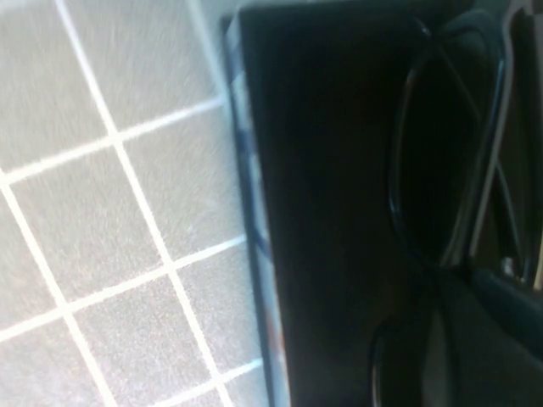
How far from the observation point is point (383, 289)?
18.8cm

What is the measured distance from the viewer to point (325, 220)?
7.18 inches

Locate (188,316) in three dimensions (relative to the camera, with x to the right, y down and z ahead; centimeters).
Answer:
(-2.8, 4.0, 19.0)

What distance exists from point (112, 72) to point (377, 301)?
0.402 ft

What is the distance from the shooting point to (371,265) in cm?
18.7

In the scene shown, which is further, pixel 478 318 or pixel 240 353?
pixel 240 353

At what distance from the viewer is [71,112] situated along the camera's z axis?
16.9 centimetres

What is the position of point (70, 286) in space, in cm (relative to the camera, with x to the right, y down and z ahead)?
(-6.8, 2.7, 18.1)

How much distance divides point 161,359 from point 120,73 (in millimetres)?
103

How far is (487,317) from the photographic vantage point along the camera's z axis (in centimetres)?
9.5

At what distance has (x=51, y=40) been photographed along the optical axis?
164 mm

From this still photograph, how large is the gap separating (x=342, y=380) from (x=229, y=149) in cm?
9.5

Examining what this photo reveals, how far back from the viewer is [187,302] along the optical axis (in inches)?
7.42

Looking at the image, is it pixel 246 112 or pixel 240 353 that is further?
pixel 240 353

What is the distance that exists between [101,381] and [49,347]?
0.022 m

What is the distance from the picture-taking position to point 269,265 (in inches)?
7.20

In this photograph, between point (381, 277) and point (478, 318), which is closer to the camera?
point (478, 318)
